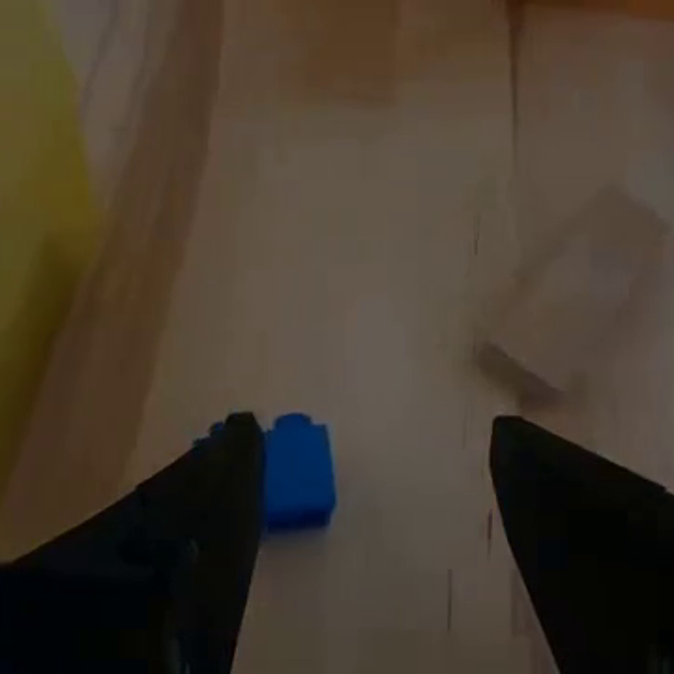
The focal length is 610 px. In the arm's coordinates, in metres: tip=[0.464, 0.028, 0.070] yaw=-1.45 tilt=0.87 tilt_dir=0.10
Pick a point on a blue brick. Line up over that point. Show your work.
Blue brick: at (294, 468)
Where the gripper would land: (362, 528)
Offset right in the picture ~ -0.018 m
Offset up in the picture ~ 0.005 m
Picture right, in the arm's axes = (cos(yaw), sin(yaw)) = (cos(-1.45), sin(-1.45)) = (0.121, -0.993)
Picture up, in the arm's axes = (-sin(yaw), cos(yaw)) = (0.993, 0.121)
Move = offset right * picture right + offset up * picture up = -0.018 * (0.121, -0.993) + 0.005 * (0.993, 0.121) = (0.003, 0.018) m
Target = tip + move = (0.464, 0.028) + (0.003, 0.018) = (0.467, 0.046) m
Distance to move = sqrt(0.003**2 + 0.018**2) = 0.018 m
Lined up already (within 0.02 m)? 0.018 < 0.02, so yes
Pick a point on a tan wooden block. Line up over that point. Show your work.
Tan wooden block: at (571, 289)
Where the gripper would land: (362, 528)
Offset right in the picture ~ 0.065 m
Offset up in the picture ~ 0.069 m
Picture right, in the arm's axes = (cos(yaw), sin(yaw)) = (cos(-1.45), sin(-1.45)) = (0.121, -0.993)
Picture up, in the arm's axes = (-sin(yaw), cos(yaw)) = (0.993, 0.121)
Move = offset right * picture right + offset up * picture up = 0.065 * (0.121, -0.993) + 0.069 * (0.993, 0.121) = (0.076, -0.056) m
Target = tip + move = (0.464, 0.028) + (0.076, -0.056) = (0.540, -0.028) m
Distance to move = sqrt(0.076**2 + (-0.056)**2) = 0.094 m
Lined up already (within 0.02 m)? 0.094 >= 0.02, so no
